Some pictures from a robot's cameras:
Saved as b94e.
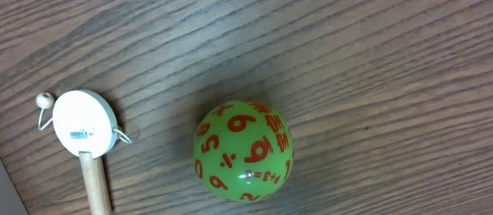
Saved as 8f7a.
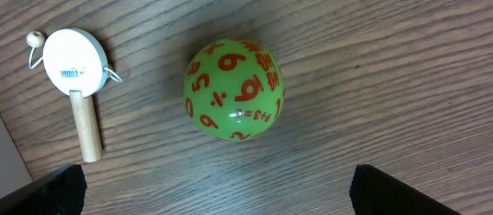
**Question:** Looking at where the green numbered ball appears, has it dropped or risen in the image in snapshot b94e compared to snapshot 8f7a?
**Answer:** Dropped.

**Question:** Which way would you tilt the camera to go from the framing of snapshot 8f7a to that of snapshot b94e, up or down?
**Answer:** Up.

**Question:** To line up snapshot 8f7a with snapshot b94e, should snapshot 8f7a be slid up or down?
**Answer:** Down.

